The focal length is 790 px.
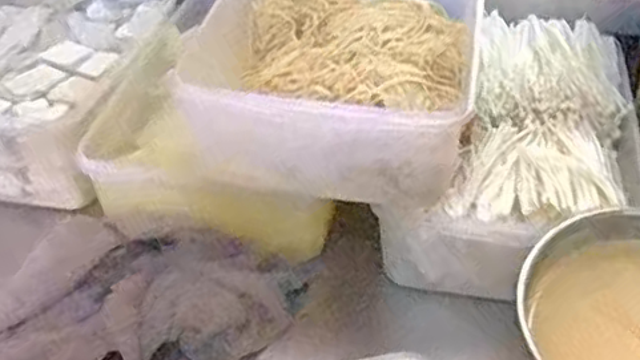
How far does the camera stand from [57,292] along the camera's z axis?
2.033ft

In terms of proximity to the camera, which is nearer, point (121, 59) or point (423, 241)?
point (423, 241)

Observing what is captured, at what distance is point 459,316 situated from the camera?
62.9 cm

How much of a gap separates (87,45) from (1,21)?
110mm

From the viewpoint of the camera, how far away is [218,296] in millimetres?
602

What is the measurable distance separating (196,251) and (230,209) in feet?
0.141

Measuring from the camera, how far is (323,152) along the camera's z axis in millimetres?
567

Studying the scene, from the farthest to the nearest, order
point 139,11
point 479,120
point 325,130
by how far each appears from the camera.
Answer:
point 139,11
point 479,120
point 325,130

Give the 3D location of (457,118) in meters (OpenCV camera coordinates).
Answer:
(0.092, -0.041, 0.523)

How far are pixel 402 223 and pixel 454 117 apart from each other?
0.105 metres

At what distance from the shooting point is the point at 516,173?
2.047 ft

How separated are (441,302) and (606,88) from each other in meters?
0.254

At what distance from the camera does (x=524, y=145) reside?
649 millimetres

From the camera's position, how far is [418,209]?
1.902ft

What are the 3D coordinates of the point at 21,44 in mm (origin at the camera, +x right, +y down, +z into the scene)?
(-280, -128, 755)

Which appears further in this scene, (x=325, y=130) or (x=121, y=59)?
(x=121, y=59)

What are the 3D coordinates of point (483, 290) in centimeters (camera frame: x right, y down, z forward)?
(13.1, 8.8, 62.5)

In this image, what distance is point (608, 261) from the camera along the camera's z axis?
1.737 feet

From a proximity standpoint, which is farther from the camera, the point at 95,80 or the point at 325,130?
the point at 95,80

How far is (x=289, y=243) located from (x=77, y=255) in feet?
0.541

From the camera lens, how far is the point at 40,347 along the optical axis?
59.1 centimetres

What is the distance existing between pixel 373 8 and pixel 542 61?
16.6cm

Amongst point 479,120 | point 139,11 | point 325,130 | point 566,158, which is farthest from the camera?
point 139,11
